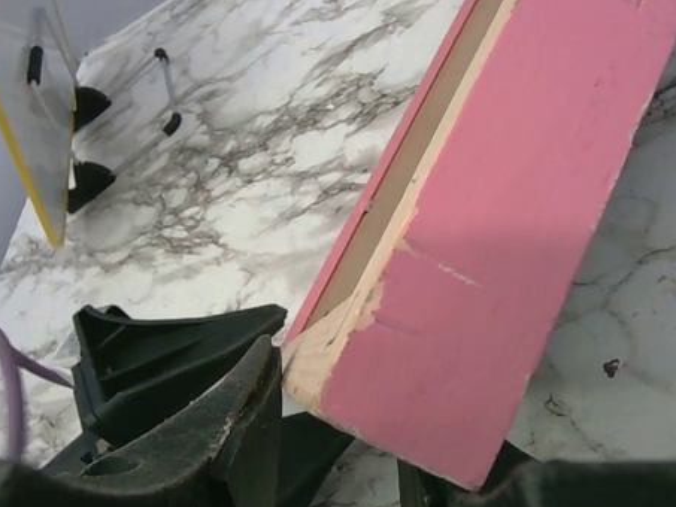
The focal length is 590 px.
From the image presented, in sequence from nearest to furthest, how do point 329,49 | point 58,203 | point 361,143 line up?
point 361,143, point 329,49, point 58,203

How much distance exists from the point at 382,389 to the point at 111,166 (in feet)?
2.17

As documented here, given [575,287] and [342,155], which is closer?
[575,287]

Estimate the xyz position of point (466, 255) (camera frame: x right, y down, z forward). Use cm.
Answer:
(1.7, 0.0, 7.6)

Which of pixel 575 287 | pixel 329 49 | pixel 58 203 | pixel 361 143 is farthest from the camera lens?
pixel 58 203

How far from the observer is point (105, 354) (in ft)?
0.89

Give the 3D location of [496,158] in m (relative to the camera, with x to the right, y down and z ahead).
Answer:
(0.021, -0.013, 0.079)

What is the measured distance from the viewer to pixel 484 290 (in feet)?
0.25

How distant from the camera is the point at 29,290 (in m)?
0.64

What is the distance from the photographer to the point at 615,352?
27.9 centimetres

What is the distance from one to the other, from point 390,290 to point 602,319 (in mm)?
252

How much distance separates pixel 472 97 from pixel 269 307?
185 mm

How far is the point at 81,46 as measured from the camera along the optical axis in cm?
89.8

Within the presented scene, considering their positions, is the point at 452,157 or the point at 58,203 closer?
the point at 452,157

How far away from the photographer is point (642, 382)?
265 mm

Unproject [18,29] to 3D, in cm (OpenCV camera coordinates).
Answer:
(-28.5, -20.0, 54.8)

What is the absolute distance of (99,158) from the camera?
698 mm

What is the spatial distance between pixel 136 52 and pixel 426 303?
80.8 cm

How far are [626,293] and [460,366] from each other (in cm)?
25.1

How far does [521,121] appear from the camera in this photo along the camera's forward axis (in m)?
0.08

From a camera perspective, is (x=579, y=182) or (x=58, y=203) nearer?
(x=579, y=182)

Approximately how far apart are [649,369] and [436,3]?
1.149 feet

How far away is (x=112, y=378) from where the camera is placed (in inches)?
9.60
